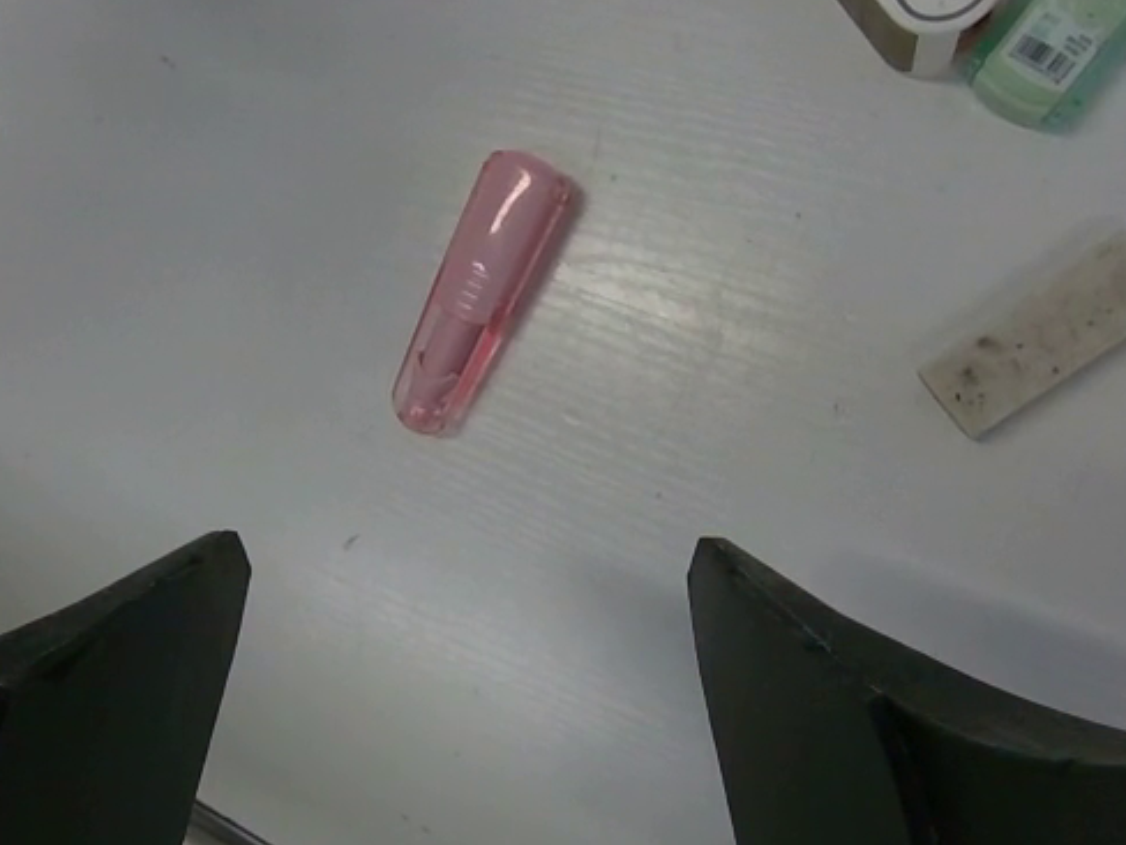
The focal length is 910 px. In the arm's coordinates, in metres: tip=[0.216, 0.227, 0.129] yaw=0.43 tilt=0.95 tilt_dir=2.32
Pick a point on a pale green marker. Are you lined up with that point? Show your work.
Pale green marker: at (1060, 42)
Going straight down, the gripper lands at: (641, 514)
Offset right in the image ≈ 0.100 m
Offset up in the image ≈ 0.109 m
Image right, in the arm's axes = (cos(yaw), sin(yaw)) = (cos(0.43), sin(0.43)) = (0.909, 0.417)
Image up, in the arm's axes = (-sin(yaw), cos(yaw)) = (-0.417, 0.909)
Move = offset right × image right + offset up × image up = 0.100 × (0.909, 0.417) + 0.109 × (-0.417, 0.909) = (0.045, 0.141) m
New position = tip + move = (0.216, 0.227) + (0.045, 0.141) = (0.261, 0.368) m
Length of the move = √(0.045² + 0.141²) = 0.148 m
Lined up (within 0.02 m)? 0.148 ≥ 0.02, so no
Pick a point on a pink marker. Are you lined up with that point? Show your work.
Pink marker: at (520, 199)
Going straight down, the gripper lands at: (641, 514)
Offset right in the image ≈ -0.029 m
Offset up in the image ≈ 0.087 m
Image right, in the arm's axes = (cos(yaw), sin(yaw)) = (cos(0.43), sin(0.43)) = (0.909, 0.417)
Image up, in the arm's axes = (-sin(yaw), cos(yaw)) = (-0.417, 0.909)
Move = offset right × image right + offset up × image up = -0.029 × (0.909, 0.417) + 0.087 × (-0.417, 0.909) = (-0.063, 0.067) m
New position = tip + move = (0.216, 0.227) + (-0.063, 0.067) = (0.153, 0.294) m
Length of the move = √((-0.063)² + 0.067²) = 0.092 m
Lined up (within 0.02 m)? 0.092 ≥ 0.02, so no
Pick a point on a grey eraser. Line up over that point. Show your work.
Grey eraser: at (1120, 287)
Going straight down, the gripper lands at: (641, 514)
Offset right in the image ≈ 0.112 m
Offset up in the image ≈ 0.054 m
Image right, in the arm's axes = (cos(yaw), sin(yaw)) = (cos(0.43), sin(0.43)) = (0.909, 0.417)
Image up, in the arm's axes = (-sin(yaw), cos(yaw)) = (-0.417, 0.909)
Move = offset right × image right + offset up × image up = 0.112 × (0.909, 0.417) + 0.054 × (-0.417, 0.909) = (0.079, 0.096) m
New position = tip + move = (0.216, 0.227) + (0.079, 0.096) = (0.295, 0.323) m
Length of the move = √(0.079² + 0.096²) = 0.124 m
Lined up already (within 0.02 m)? 0.124 ≥ 0.02, so no
